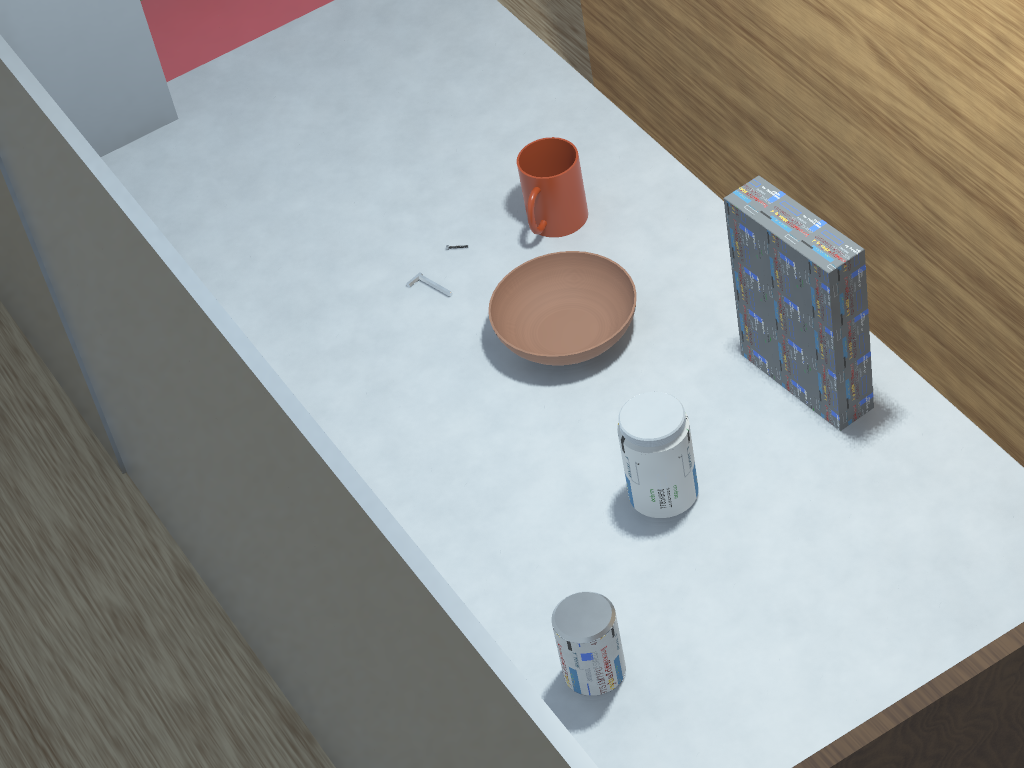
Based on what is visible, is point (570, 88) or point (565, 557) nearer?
point (565, 557)

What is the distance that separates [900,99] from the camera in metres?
3.262

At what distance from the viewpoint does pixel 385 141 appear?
3.528 m

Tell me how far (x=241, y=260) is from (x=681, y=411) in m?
0.818

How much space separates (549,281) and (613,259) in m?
0.105

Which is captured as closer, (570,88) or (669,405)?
(669,405)

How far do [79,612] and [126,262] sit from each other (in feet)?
3.283

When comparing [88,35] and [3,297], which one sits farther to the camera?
[3,297]

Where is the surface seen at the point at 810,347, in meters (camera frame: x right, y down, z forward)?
(0.369, -0.045, 2.944)

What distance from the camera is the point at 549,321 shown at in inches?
126.36

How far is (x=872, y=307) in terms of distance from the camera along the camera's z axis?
3660 millimetres

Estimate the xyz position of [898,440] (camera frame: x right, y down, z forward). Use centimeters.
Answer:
(48.3, 7.1, 297.7)

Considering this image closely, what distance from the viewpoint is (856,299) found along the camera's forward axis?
286.7 centimetres

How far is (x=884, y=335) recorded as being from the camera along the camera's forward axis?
3.671m

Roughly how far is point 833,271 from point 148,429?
1.187 meters

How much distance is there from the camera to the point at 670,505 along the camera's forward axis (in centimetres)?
292.4

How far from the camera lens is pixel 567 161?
3.326 meters

